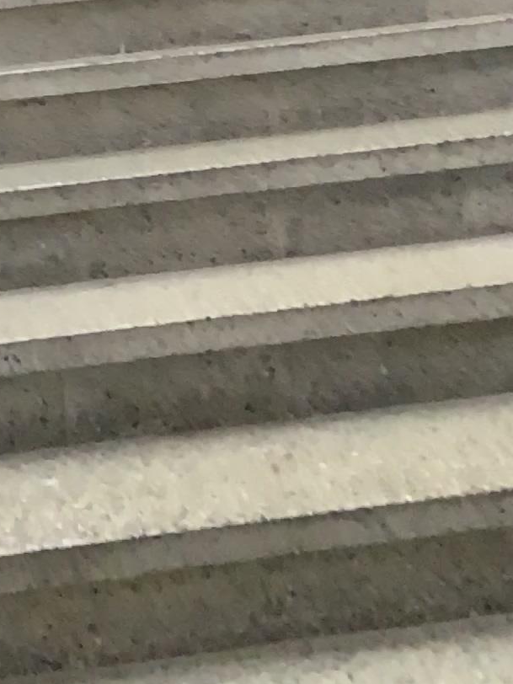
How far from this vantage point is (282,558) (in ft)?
5.01

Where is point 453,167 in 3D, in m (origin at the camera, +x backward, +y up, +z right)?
(-2.03, 0.27, 0.30)

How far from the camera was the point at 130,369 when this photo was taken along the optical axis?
5.90ft

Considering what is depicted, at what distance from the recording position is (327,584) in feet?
5.04

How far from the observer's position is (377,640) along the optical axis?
1537 mm

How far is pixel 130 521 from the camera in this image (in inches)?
61.2

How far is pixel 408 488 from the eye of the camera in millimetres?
1552

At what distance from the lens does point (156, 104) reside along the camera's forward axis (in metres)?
2.34

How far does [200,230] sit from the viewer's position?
2.07 meters

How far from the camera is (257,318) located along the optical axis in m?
1.79
